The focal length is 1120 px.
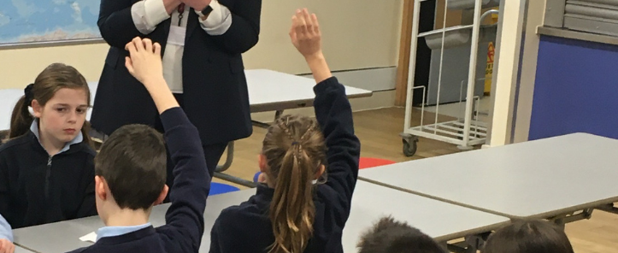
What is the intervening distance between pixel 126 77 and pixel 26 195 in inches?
18.3

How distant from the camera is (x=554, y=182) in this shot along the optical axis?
4116 millimetres

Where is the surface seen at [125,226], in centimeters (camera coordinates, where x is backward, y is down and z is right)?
(-220, 20, -36)

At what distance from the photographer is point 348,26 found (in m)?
8.45

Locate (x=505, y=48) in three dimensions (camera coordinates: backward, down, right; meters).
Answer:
(-6.77, -0.46, 1.14)

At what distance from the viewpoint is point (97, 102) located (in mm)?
3378

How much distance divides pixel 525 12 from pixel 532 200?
10.00ft

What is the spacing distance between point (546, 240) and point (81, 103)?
1534mm

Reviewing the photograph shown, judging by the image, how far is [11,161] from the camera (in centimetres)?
328

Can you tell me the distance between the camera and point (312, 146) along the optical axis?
8.60 ft

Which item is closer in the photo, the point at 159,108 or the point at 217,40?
the point at 159,108

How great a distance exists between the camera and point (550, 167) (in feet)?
14.3

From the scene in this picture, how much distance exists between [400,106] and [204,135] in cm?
563

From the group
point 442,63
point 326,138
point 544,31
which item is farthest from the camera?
point 442,63

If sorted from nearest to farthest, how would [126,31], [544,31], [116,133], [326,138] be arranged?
[116,133]
[326,138]
[126,31]
[544,31]

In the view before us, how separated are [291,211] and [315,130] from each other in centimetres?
21

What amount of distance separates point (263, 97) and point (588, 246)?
167cm

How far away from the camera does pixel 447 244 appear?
3.56 m

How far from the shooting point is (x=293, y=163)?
2.54 meters

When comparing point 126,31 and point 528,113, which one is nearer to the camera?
point 126,31

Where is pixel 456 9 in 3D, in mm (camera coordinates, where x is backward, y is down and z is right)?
(-8128, -826, 1031)

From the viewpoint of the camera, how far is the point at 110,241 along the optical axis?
2168 millimetres

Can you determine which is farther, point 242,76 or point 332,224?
point 242,76
